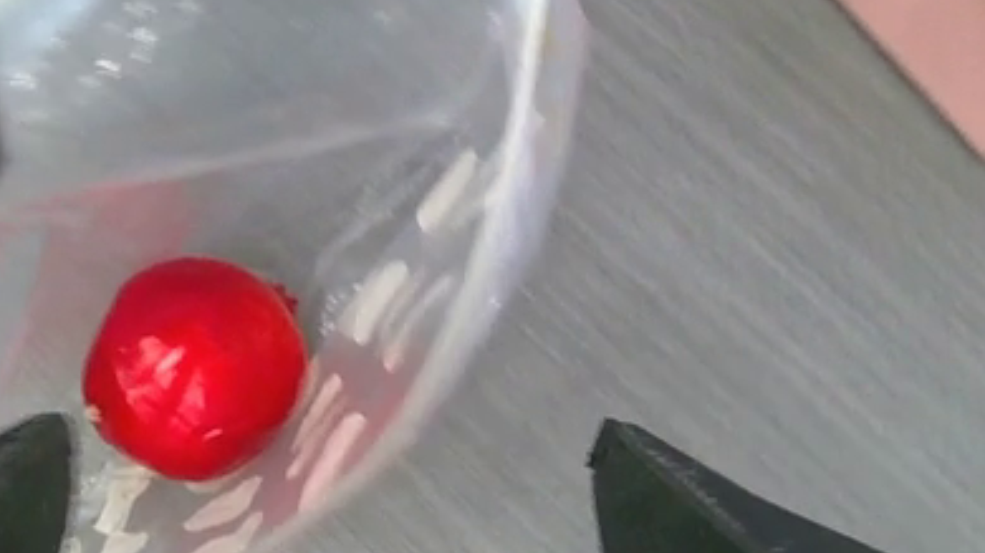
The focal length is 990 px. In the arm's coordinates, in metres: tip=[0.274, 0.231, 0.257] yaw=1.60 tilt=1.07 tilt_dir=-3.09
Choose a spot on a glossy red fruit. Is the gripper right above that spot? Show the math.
Glossy red fruit: pixel (195, 367)
Where the gripper would land: (358, 488)
Error right in the image ≈ -0.047 m
Error up in the image ≈ 0.032 m
Image right, in the arm's axes = (cos(yaw), sin(yaw)) = (cos(1.60), sin(1.60)) = (-0.029, 1.000)
Image up, in the arm's axes = (-sin(yaw), cos(yaw)) = (-1.000, -0.029)
Move = error right × image right + error up × image up = -0.047 × (-0.029, 1.000) + 0.032 × (-1.000, -0.029) = (-0.031, -0.048) m
New position = tip + move = (0.274, 0.231) + (-0.031, -0.048) = (0.243, 0.183) m
Length of the move = √((-0.031)² + (-0.048)²) = 0.057 m
Lined up (within 0.02 m)? 0.057 ≥ 0.02, so no
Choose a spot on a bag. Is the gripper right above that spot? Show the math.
Bag: pixel (311, 84)
Where the gripper would land: (358, 488)
Error right in the image ≈ -0.019 m
Error up in the image ≈ 0.156 m
Image right, in the arm's axes = (cos(yaw), sin(yaw)) = (cos(1.60), sin(1.60)) = (-0.029, 1.000)
Image up, in the arm's axes = (-sin(yaw), cos(yaw)) = (-1.000, -0.029)
Move = error right × image right + error up × image up = -0.019 × (-0.029, 1.000) + 0.156 × (-1.000, -0.029) = (-0.155, -0.024) m
New position = tip + move = (0.274, 0.231) + (-0.155, -0.024) = (0.119, 0.207) m
Length of the move = √((-0.155)² + (-0.024)²) = 0.157 m
Lined up (within 0.02 m)? 0.157 ≥ 0.02, so no
